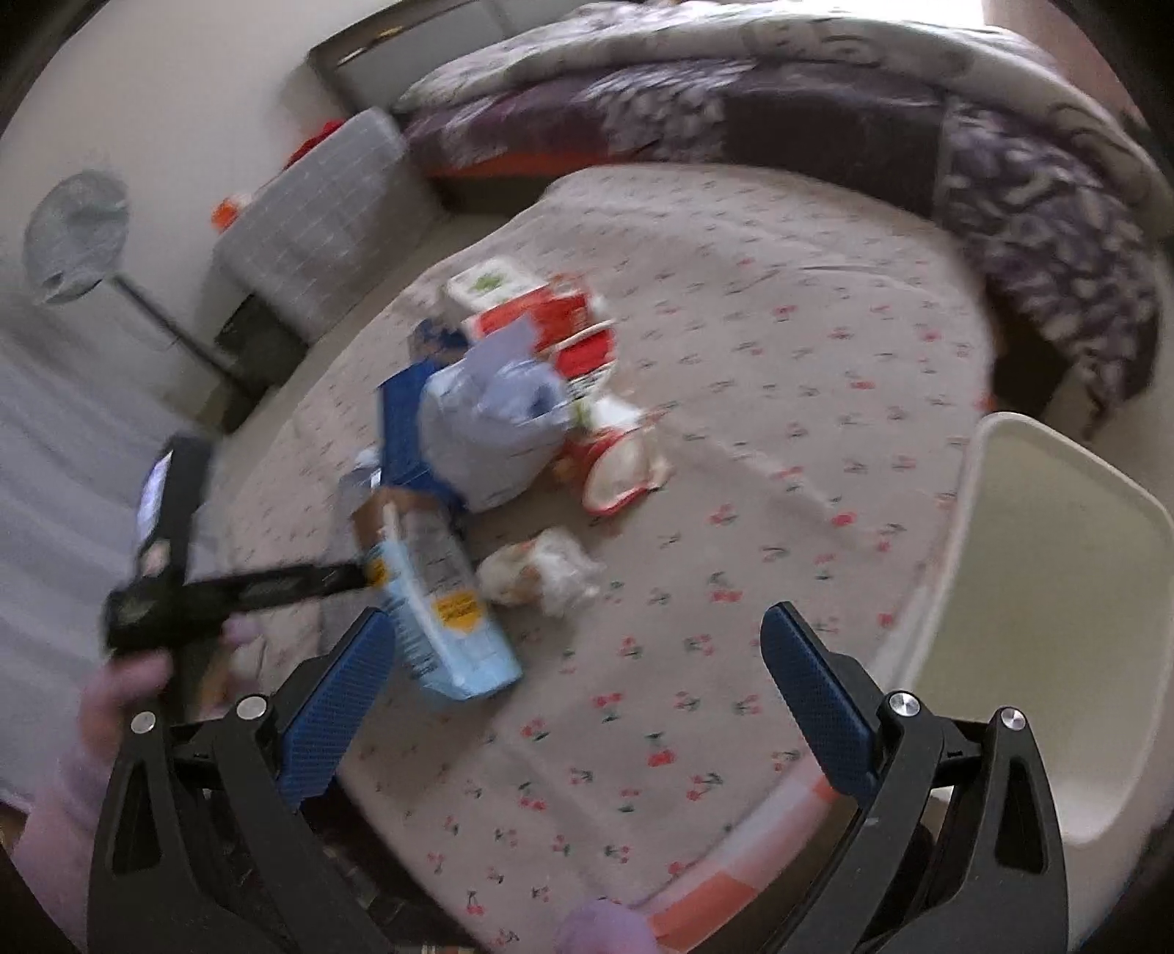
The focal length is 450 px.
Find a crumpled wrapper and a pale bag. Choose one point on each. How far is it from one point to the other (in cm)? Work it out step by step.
Crumpled wrapper: pixel (544, 569), depth ≈ 22.3 cm
Pale bag: pixel (492, 434), depth ≈ 21.0 cm
Difference across the image ≈ 7.0 cm
Depth difference = 22.3 - 21.0 = 1.3 cm
Total distance = sqrt(difference across the image^2 + depth difference^2) = sqrt(7.0^2 + 1.3^2) = 7.1 cm
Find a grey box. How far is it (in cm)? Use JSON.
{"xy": [316, 213], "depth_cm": 100.9}
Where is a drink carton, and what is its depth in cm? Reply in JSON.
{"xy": [441, 595], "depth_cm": 21.6}
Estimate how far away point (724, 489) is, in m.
0.24
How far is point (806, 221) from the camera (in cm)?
30.8
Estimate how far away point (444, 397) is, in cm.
22.9
